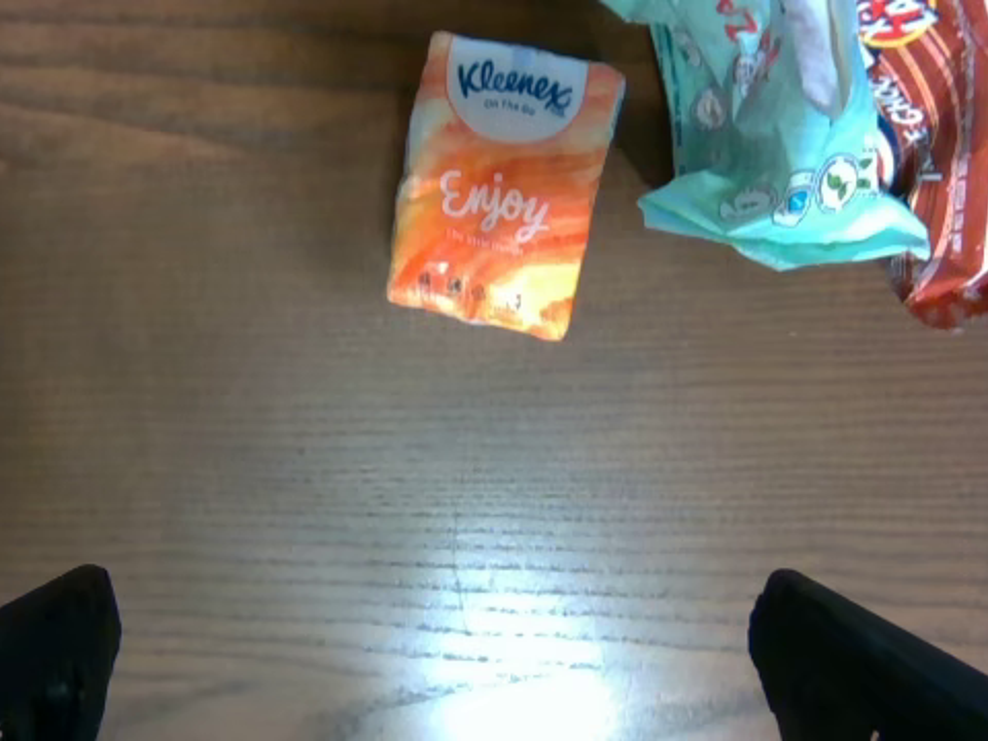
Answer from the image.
If the image were spun half a turn in its own plane, would the orange Kleenex tissue pack lie to the right or left of the teal packet at (779, 194)?
right
Cropping away the half of the image with the teal packet at (779, 194), which half would be kept, right or left?
left
